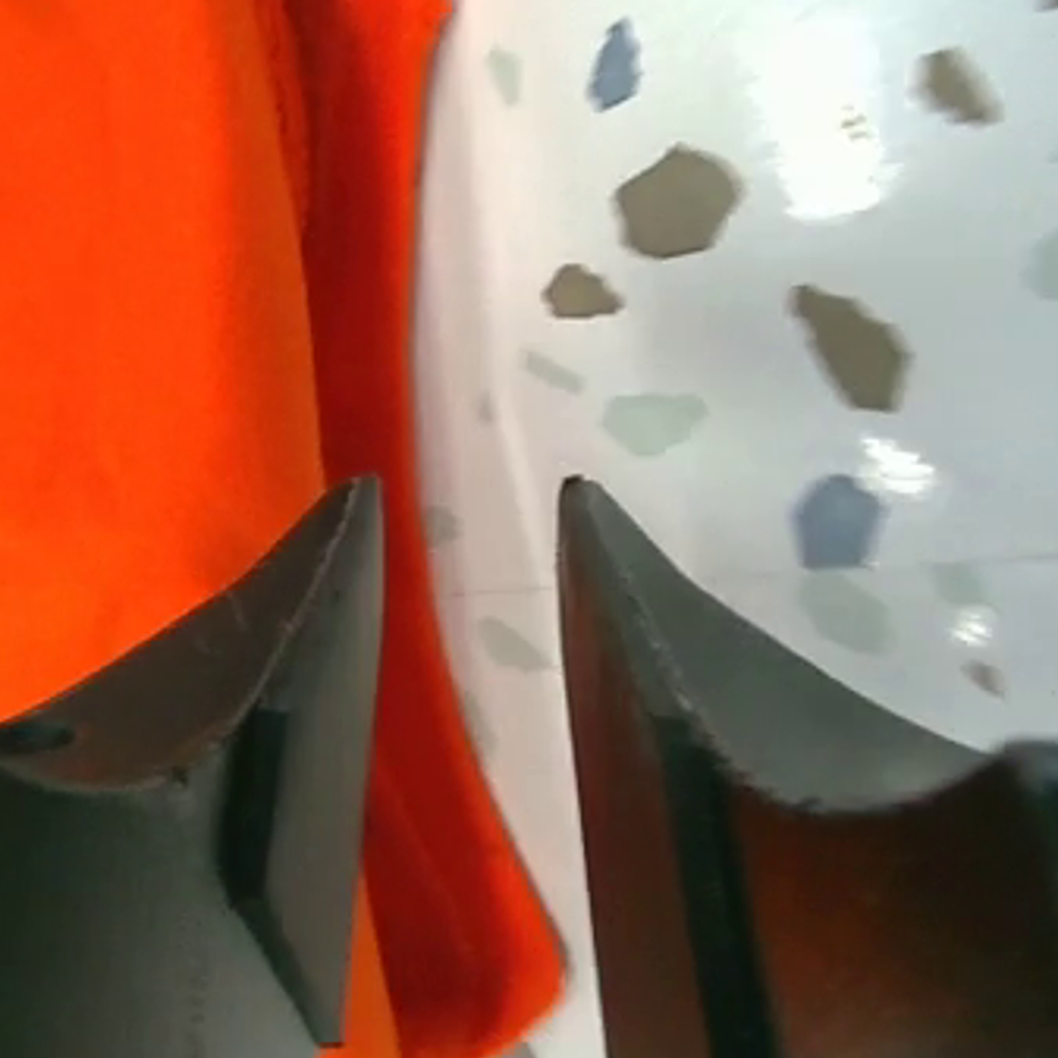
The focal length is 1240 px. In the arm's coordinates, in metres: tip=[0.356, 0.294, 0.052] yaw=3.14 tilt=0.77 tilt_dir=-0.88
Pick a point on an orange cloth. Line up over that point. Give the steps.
Orange cloth: pixel (17, 189)
Going straight down, the gripper lands at: (623, 401)
Offset right in the image ~ -0.094 m
Offset up in the image ~ 0.028 m
Image right, in the arm's axes = (cos(yaw), sin(yaw)) = (cos(3.14), sin(3.14)) = (-1.000, 0.002)
Image up, in the arm's axes = (-sin(yaw), cos(yaw)) = (-0.002, -1.000)
Move = offset right * image right + offset up * image up = -0.094 * (-1.000, 0.002) + 0.028 * (-0.002, -1.000) = (0.094, -0.028) m
Goal = tip + move = (0.356, 0.294) + (0.094, -0.028) = (0.450, 0.266) m
Length of the move = sqrt(0.094**2 + (-0.028)**2) = 0.098 m
Lined up to begin with (within 0.02 m)? 0.098 >= 0.02, so no
